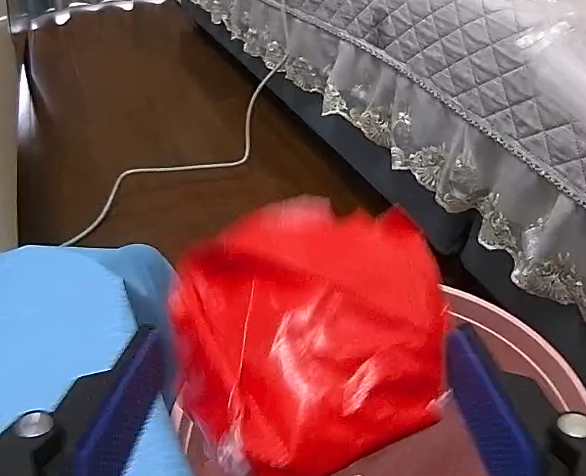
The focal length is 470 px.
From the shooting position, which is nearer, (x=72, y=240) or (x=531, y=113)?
(x=531, y=113)

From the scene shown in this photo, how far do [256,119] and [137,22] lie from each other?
947mm

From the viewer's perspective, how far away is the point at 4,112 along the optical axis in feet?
1.662

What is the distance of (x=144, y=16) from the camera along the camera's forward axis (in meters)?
1.661

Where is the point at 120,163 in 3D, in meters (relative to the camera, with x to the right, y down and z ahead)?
(-0.333, -0.140, 0.864)

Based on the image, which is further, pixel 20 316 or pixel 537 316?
pixel 537 316

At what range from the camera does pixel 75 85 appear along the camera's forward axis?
1.133 meters

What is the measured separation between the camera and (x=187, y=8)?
1.443 m

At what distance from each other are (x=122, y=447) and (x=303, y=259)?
0.061 m

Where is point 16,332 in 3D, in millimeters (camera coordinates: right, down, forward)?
(-144, 51, 213)

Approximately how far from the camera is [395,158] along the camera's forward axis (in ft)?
2.152

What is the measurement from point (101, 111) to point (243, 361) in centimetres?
106.9

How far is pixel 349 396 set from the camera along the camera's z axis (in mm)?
101

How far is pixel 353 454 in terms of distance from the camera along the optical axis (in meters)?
0.097

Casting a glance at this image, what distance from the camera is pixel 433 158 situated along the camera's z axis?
0.597 m

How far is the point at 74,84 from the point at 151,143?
16.67 inches

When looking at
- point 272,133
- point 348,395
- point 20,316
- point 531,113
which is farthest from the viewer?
point 272,133

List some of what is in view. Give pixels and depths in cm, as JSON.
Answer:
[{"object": "red plastic bag", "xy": [307, 338], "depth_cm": 10.7}, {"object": "pink basin", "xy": [522, 345], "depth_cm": 28.6}]
